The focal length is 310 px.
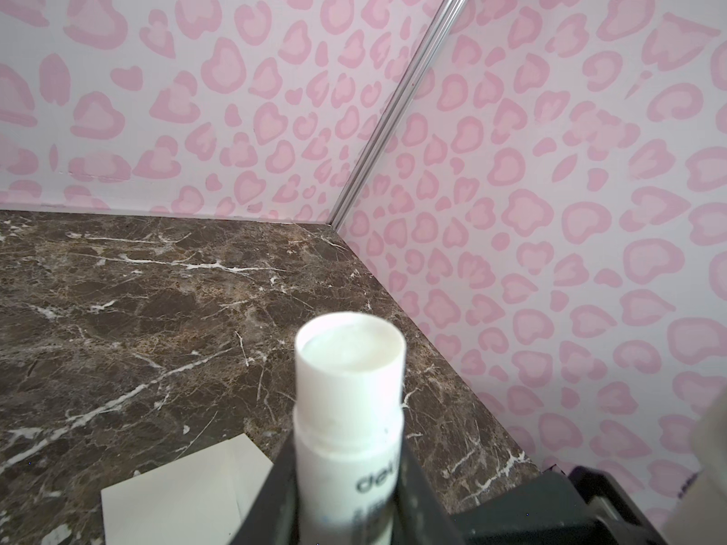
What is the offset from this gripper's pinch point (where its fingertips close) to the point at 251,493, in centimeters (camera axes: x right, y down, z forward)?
(-10.5, 15.6, 20.3)

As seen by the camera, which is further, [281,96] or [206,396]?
[281,96]

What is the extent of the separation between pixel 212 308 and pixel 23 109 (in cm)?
31.6

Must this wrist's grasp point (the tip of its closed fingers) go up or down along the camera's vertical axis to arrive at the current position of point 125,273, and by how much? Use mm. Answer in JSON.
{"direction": "up", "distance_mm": 50}

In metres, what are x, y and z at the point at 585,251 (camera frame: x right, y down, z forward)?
(0.399, -0.036, 0.582)

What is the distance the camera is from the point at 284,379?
413 millimetres

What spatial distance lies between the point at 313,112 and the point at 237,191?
0.716ft

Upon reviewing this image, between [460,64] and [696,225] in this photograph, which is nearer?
[696,225]

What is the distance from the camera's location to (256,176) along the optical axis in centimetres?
62.6

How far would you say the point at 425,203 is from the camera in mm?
748

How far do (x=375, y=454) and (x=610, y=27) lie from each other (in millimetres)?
756

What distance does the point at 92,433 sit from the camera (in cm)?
26.0

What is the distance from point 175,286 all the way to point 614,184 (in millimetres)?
728

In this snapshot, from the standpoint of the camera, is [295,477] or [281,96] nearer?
[295,477]

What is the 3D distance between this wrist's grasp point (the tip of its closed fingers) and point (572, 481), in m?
0.108

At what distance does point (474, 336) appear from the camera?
0.702 meters

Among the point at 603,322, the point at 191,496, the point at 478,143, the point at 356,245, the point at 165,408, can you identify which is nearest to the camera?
the point at 191,496

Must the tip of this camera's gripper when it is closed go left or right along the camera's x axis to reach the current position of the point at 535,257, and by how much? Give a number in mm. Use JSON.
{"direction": "right", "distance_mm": 342}

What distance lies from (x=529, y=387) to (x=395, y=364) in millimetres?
701

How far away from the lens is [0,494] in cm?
20.7

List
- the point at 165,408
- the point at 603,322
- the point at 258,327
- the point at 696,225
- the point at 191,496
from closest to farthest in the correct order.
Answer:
1. the point at 191,496
2. the point at 165,408
3. the point at 258,327
4. the point at 696,225
5. the point at 603,322

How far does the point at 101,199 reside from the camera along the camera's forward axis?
1.504 feet

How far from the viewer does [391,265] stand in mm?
811

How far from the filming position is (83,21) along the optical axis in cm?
33.4

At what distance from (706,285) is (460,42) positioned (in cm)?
60.4

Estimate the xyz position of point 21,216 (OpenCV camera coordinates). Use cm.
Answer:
(-44.4, -6.8, 36.5)

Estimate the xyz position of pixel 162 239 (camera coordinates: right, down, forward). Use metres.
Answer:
(-0.324, -0.050, 0.470)
